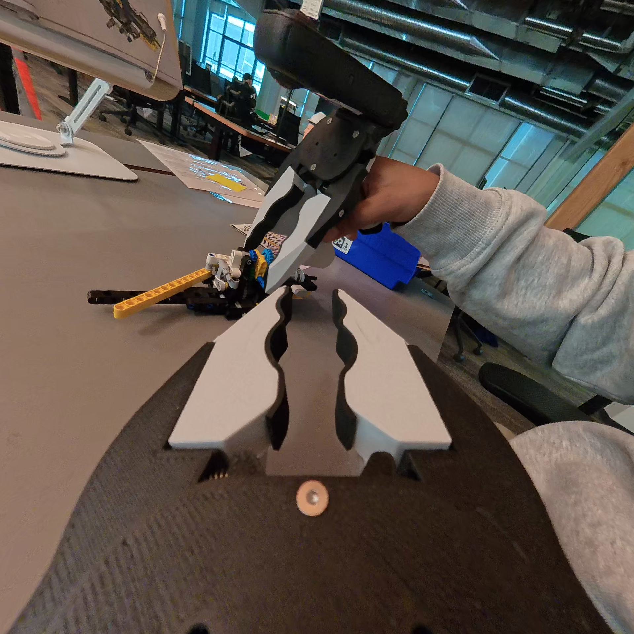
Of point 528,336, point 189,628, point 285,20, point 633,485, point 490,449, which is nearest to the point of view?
point 189,628

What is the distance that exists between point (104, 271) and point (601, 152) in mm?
6485

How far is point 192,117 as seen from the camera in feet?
15.467

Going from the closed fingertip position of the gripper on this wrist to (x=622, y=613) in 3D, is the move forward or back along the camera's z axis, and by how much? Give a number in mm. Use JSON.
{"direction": "back", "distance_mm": 27}

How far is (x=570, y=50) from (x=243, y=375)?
5710mm

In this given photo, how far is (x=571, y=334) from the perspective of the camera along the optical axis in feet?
0.853

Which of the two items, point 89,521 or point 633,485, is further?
point 633,485

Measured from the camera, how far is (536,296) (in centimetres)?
25.4

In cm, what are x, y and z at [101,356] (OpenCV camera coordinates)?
(-14.2, 2.6, 17.6)

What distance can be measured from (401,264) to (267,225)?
29.2cm

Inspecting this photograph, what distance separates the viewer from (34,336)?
0.551 ft

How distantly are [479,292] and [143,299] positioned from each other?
0.303 meters

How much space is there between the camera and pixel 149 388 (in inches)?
6.79

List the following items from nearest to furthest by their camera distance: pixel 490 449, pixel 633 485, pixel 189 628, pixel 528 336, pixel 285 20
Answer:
pixel 189 628 < pixel 490 449 < pixel 285 20 < pixel 633 485 < pixel 528 336

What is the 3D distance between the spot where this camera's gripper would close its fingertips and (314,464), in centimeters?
11.6

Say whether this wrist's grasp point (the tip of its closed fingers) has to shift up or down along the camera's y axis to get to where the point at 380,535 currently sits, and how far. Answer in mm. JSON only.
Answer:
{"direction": "down", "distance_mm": 52}

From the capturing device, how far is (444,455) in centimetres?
6.2

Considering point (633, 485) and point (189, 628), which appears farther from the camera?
point (633, 485)

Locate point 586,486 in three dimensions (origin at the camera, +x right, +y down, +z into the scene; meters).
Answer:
(0.181, 0.114, 0.178)

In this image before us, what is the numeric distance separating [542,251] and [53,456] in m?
0.377

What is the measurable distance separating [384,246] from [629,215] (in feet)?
22.252

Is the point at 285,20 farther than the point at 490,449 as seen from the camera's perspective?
Yes

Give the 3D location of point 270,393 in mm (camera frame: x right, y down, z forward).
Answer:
(-13, 22, 76)

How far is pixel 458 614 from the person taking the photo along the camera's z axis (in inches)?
1.50

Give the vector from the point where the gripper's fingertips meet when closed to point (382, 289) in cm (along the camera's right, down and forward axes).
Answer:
(12.3, -3.7, 34.7)

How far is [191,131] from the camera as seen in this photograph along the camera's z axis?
4684mm

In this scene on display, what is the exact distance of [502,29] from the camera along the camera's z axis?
3321 mm
